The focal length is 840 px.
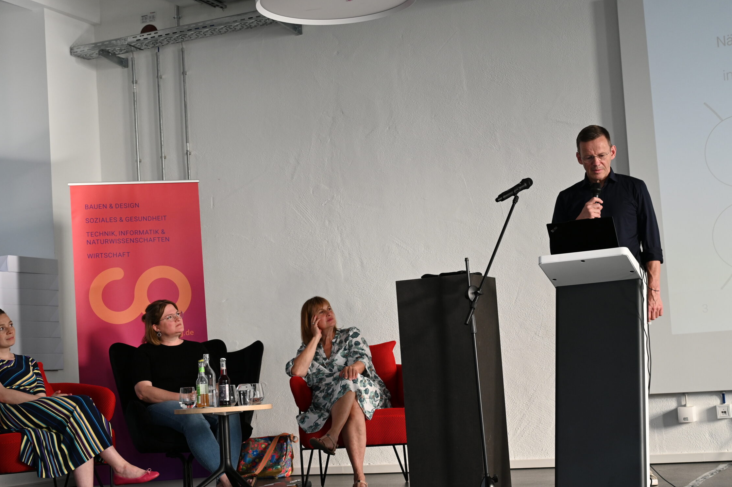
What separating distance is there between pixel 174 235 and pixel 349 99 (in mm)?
1596

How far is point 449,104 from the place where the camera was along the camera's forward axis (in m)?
5.86

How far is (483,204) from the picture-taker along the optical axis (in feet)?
18.7

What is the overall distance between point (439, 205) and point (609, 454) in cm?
268

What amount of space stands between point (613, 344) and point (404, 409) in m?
1.18

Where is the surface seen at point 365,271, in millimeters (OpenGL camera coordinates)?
(-7, -200, -5959)

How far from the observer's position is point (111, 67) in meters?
6.87

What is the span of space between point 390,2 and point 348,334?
76.8 inches

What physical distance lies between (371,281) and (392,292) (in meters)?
0.17

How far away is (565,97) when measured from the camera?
5.54 m

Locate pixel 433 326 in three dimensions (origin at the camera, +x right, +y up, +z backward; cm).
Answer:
(31, -38, -387)

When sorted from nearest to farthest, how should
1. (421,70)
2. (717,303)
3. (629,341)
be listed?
(629,341) → (717,303) → (421,70)

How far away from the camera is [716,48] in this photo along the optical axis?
203 inches

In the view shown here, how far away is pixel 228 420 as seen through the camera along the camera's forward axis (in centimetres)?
447

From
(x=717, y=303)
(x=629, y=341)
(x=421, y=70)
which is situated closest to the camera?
(x=629, y=341)

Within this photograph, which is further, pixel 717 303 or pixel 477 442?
pixel 717 303

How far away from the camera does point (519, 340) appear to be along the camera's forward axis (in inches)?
218

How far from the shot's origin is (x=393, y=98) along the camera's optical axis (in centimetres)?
601

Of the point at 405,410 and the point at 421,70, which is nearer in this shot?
the point at 405,410

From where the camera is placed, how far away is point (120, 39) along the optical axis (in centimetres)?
648

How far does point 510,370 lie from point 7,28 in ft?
15.1

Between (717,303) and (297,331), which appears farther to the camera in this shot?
(297,331)

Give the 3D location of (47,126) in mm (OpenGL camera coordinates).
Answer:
(-2404, 884, -6325)
